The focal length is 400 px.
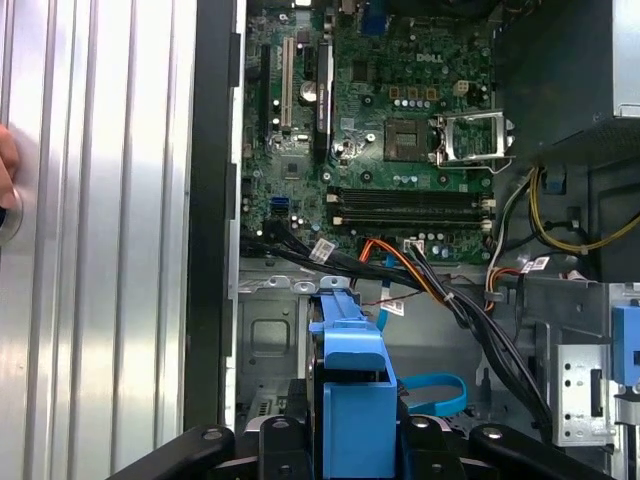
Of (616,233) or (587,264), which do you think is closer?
(616,233)

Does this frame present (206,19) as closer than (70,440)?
Yes

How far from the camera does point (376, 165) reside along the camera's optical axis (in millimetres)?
383

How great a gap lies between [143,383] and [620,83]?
0.45 m

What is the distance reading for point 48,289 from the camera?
1.243 ft

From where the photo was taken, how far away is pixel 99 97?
1.278ft

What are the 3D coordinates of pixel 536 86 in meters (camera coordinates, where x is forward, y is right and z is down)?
(0.330, 0.184, -0.133)

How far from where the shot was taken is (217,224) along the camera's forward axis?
21.6 cm

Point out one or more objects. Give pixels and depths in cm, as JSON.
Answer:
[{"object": "motherboard", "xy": [390, 130], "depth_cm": 38.2}, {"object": "disk", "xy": [350, 390], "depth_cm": 11.5}]

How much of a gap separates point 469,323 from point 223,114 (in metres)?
0.24

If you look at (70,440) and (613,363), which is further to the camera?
(70,440)

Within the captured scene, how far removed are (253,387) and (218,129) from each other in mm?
259

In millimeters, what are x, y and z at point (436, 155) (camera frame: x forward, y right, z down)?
(382, 115, -86)

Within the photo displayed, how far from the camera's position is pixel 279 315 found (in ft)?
1.27

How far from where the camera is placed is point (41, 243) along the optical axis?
0.38 m

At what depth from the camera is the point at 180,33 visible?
398 millimetres

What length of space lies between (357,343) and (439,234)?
27.2cm

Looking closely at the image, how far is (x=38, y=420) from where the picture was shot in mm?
373
